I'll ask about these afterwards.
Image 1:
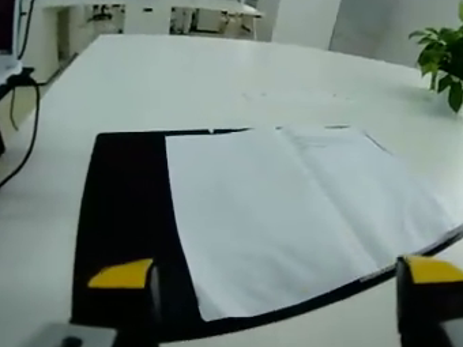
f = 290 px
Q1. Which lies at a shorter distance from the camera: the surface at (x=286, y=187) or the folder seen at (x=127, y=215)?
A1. folder seen at (x=127, y=215)

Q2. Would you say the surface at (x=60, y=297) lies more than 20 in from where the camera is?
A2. No.

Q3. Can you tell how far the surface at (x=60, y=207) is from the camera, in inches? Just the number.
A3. 11

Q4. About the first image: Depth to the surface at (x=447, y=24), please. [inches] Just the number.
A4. 74

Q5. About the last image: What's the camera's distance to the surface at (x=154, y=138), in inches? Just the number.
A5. 17

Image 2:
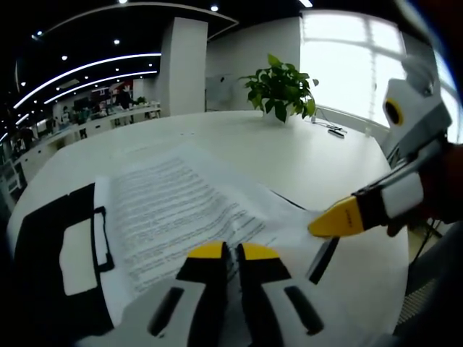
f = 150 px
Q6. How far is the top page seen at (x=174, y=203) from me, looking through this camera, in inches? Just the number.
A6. 6

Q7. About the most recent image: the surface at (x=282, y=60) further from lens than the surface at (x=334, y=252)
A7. Yes.

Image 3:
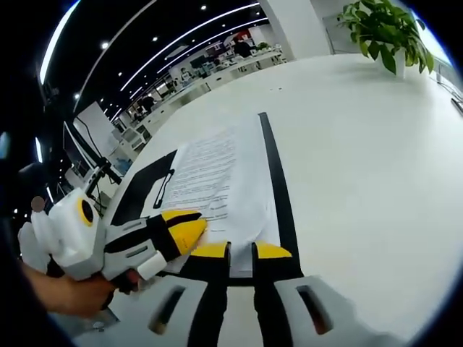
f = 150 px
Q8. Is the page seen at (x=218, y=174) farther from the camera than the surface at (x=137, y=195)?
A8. No.

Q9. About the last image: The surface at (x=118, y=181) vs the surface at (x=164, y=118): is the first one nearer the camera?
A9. Yes.

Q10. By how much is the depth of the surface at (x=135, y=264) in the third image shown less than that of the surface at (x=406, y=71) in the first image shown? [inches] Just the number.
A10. 43

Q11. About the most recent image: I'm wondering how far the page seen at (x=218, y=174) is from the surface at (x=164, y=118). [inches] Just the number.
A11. 104

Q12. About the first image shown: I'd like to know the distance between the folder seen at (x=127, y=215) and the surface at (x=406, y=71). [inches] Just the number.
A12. 56

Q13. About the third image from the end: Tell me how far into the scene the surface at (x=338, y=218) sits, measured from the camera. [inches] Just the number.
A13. 13

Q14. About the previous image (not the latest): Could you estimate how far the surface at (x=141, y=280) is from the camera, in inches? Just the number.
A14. 3

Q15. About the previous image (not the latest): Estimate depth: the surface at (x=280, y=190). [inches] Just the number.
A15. 8

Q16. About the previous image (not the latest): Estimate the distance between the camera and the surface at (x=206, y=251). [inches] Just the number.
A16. 3

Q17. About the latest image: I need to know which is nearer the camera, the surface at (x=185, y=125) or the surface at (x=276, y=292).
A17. surface at (x=276, y=292)

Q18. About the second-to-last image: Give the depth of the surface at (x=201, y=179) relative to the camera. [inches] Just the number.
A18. 8

